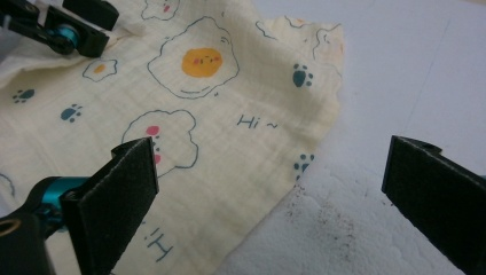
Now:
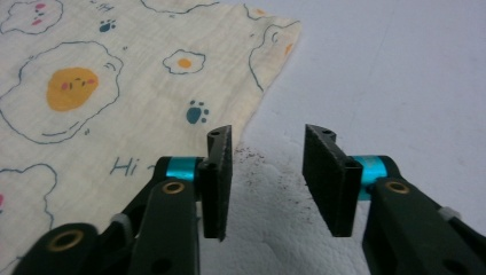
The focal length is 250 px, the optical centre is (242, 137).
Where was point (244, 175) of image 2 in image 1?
[285, 206]
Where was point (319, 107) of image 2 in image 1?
[360, 142]
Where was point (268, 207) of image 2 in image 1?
[308, 240]
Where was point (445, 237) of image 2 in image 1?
on the gripper
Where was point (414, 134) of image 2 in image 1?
hidden
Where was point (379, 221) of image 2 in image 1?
on the gripper
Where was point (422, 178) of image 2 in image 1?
hidden
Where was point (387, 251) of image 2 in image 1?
on the gripper
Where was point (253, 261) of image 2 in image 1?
out of view
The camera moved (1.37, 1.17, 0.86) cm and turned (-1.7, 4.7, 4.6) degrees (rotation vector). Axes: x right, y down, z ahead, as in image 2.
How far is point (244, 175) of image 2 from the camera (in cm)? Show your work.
Same point in image 1: (285, 206)
Lens distortion: small
With the camera's turn undone = (285, 206) rotated by (1.7, -4.7, -4.6) degrees = (269, 195)
Parallax in x = 269 − 244 = 25 px
Pixels from centre = 269 − 242 = 27 px
Depth = (focal length × move right − pixels from centre × move ahead) ÷ parallax = (250 × 1.37 − 27 × 0.86) ÷ 25 = (342.5 − 23.22) ÷ 25 = 319.28 ÷ 25 = 12.8 cm
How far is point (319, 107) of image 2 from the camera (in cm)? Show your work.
Same point in image 1: (360, 142)
Lens distortion: small
With the camera's turn undone = (360, 142) rotated by (1.7, -4.7, -4.6) degrees = (336, 126)
Parallax in y = 126 − 107 = 19 px
Pixels from centre = 126 − 137 = -11 px
Depth = (focal length × move down − pixels from centre × move ahead) ÷ parallax = (250 × 1.17 − (-11) × 0.86) ÷ 19 = (292.5 − (-9.46)) ÷ 19 = 301.96 ÷ 19 = 15.9 cm
